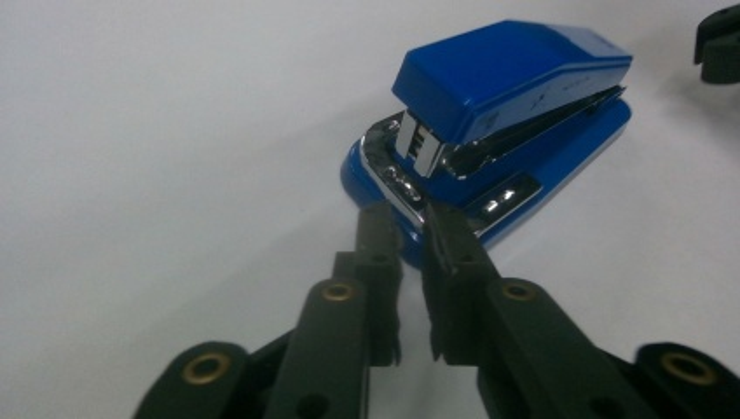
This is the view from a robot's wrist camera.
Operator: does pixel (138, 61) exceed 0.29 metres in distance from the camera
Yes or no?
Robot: No
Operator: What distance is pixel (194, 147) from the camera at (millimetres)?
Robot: Around 137 millimetres
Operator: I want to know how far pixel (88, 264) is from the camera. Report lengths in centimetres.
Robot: Around 10.8 centimetres
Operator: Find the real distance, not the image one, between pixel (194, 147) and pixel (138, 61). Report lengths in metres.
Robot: Around 0.055 metres
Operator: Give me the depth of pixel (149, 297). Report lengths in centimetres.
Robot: Around 10.6 centimetres
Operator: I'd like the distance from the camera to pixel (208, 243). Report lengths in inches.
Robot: Around 4.6 inches
